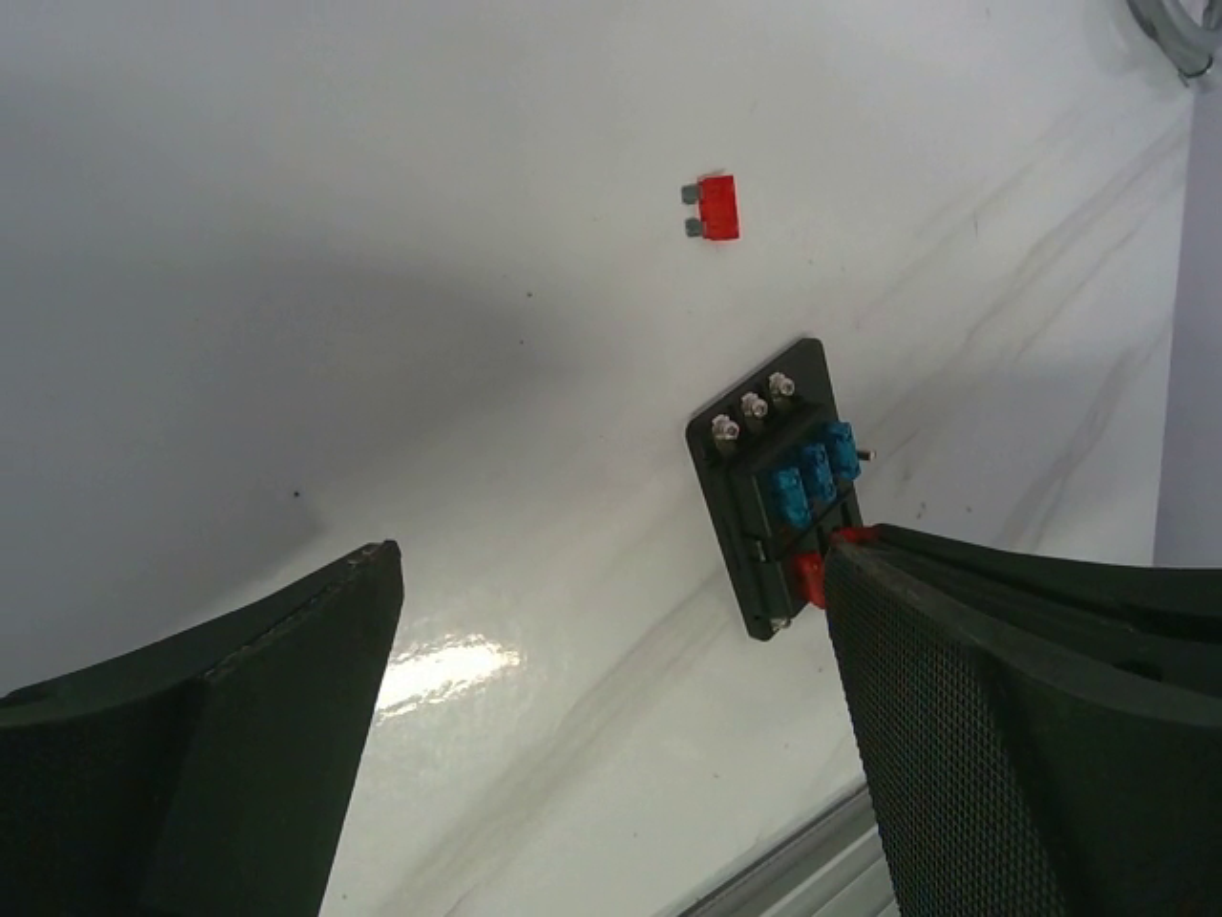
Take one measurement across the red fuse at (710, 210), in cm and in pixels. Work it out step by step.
Actual size ≈ 1.8 cm
Edge pixels: (707, 178), (713, 239)
Apparent size = √((713 − 707)² + (239 − 178)²) = 61 px
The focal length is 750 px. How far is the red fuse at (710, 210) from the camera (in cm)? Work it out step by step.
Distance from the camera = focal length × actual size / apparent size = 750 × 1.8 / 61 = 22.1 cm
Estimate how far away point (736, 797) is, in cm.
26.3
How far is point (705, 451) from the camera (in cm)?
22.8
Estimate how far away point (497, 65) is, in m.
0.17
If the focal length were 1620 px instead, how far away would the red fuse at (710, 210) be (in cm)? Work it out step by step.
Distance from the camera = focal length × actual size / apparent size = 1620 × 1.8 / 61 = 47.8 cm
